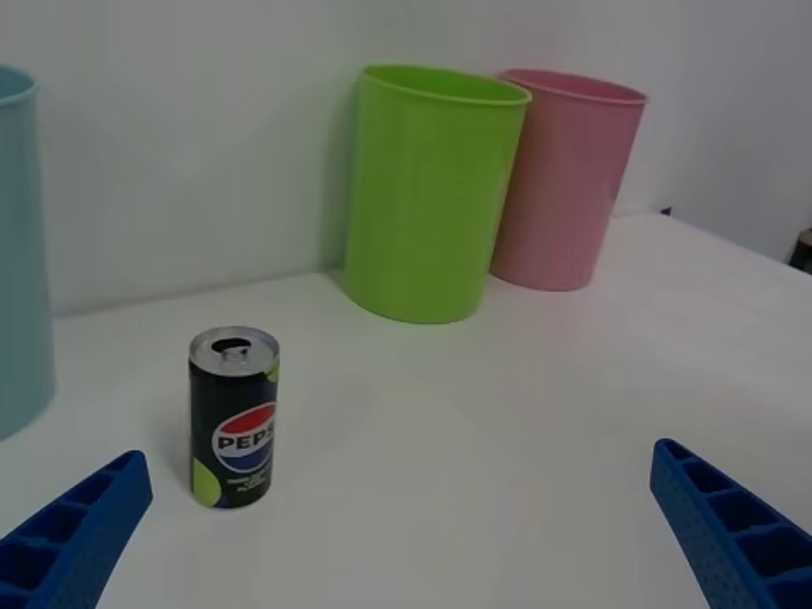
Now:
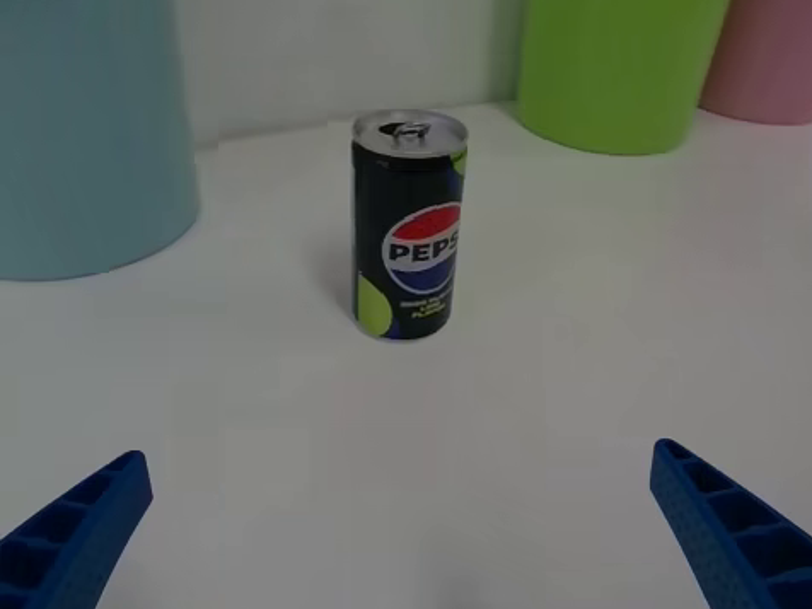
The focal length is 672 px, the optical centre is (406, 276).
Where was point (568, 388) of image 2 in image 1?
[360, 543]
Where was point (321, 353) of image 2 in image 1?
[161, 525]
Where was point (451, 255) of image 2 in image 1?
[268, 441]
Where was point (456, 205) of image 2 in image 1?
[271, 404]
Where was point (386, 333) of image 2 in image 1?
[216, 504]
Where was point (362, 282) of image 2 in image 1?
[196, 464]
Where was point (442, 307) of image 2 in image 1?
[263, 480]
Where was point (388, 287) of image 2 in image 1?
[217, 469]
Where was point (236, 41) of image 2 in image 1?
[94, 231]
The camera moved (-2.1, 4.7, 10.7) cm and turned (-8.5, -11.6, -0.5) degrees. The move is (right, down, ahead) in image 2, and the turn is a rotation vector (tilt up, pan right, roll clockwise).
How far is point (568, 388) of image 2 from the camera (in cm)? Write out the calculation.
Same point in image 1: (360, 543)
Lens distortion: small
With the camera's turn undone = (360, 543) rotated by (8.5, 11.6, 0.5) degrees = (494, 434)
Parallax in x = 494 - 568 = -74 px
Pixels from centre = 494 - 406 = 88 px
Depth = (focal length * move right - pixels from centre * move ahead) / parallax = (672 * (-2.1) - 88 * 10.7) / (-74) = (-1411.2 - 941.6) / (-74) = -2352.8 / (-74) = 31.8 cm
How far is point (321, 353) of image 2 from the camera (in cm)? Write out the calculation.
Same point in image 1: (161, 525)
Lens distortion: small
With the camera's turn undone = (161, 525) rotated by (8.5, 11.6, 0.5) degrees = (312, 406)
Parallax in y = 406 - 353 = 53 px
Pixels from centre = 406 - 276 = 130 px
Depth = (focal length * move down - pixels from centre * move ahead) / parallax = (672 * 4.7 - 130 * 10.7) / 53 = (3158.4 - 1391) / 53 = 1767.4 / 53 = 33.3 cm
